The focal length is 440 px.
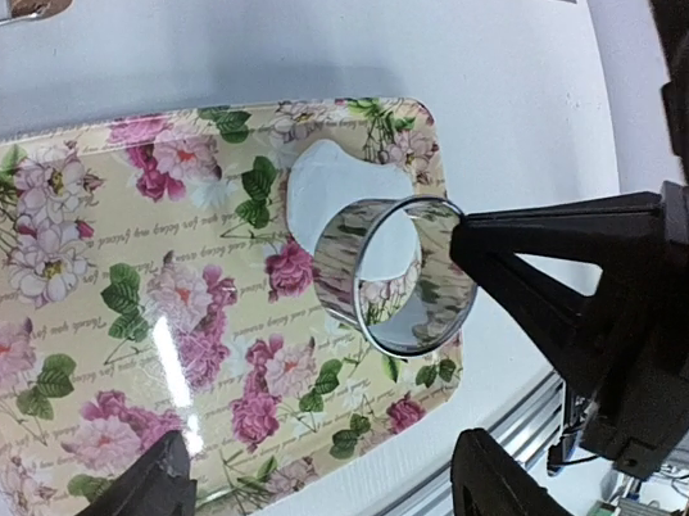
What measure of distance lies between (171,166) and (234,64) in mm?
65

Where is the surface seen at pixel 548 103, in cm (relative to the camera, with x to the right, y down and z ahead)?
(21.5, -15.8, 40.2)

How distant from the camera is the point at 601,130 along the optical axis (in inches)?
19.59

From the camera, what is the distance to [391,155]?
27.3cm

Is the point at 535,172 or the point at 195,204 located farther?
the point at 535,172

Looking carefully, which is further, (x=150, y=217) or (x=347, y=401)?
(x=347, y=401)

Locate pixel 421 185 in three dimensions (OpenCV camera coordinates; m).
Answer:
(0.052, -0.049, 0.289)

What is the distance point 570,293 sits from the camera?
0.507 ft

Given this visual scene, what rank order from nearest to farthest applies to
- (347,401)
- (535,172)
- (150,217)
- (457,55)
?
1. (150,217)
2. (347,401)
3. (457,55)
4. (535,172)

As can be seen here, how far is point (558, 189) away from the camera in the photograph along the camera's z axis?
419 millimetres

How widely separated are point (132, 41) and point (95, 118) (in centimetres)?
4.3

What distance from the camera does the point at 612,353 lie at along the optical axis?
12.3 cm

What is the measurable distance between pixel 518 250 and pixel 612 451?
7.6 centimetres

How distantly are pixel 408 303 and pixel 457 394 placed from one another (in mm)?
190

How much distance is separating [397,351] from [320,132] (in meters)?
0.137

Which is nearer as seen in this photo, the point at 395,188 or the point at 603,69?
the point at 395,188

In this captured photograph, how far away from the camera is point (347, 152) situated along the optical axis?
0.825ft

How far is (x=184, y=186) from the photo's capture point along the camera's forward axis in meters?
0.195

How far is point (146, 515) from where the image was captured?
0.225ft

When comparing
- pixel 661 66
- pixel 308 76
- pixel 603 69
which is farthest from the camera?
pixel 603 69

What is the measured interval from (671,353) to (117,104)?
0.230 m

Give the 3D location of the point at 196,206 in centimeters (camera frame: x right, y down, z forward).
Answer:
(-7.1, -2.4, 20.0)

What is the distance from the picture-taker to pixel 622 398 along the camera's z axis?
0.356 feet
